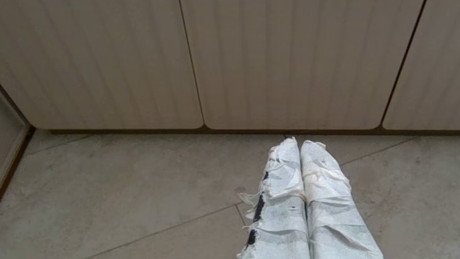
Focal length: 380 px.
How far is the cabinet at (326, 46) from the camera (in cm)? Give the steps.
Actual span ≈ 42.5 cm
Edge pixels: (189, 46), (406, 46)
Apparent span = 406 - 189 = 217 px
Depth = focal length × actual span / apparent span = 380 × 42.5 / 217 = 74.4 cm
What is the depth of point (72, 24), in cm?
69.6
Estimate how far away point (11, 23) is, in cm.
69.7
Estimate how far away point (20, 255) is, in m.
0.802
